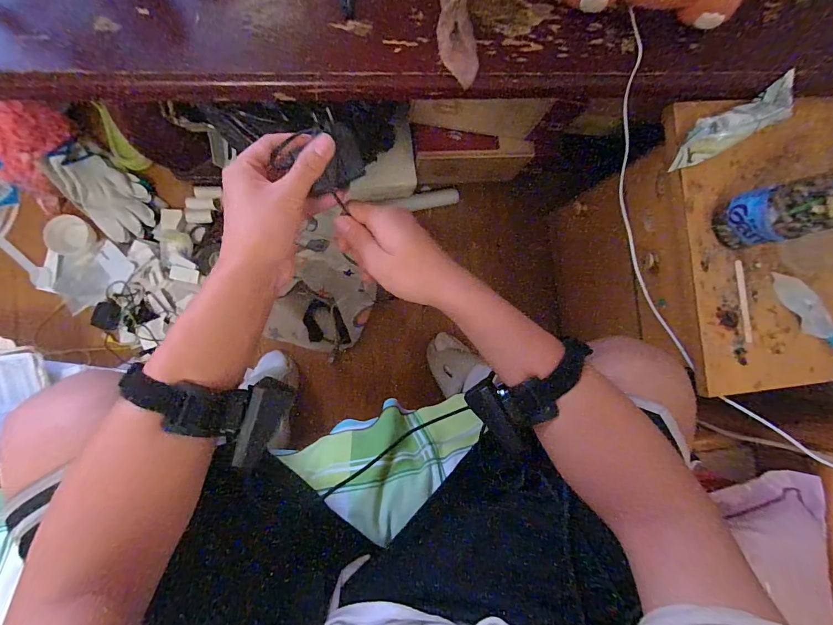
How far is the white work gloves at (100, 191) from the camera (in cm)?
83.4
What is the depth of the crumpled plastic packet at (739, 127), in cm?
49.4
